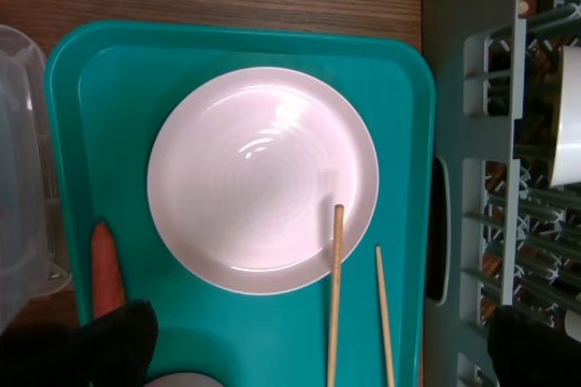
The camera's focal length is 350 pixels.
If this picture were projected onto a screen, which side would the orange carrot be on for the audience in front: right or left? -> left
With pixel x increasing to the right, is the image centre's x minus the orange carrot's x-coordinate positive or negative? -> positive
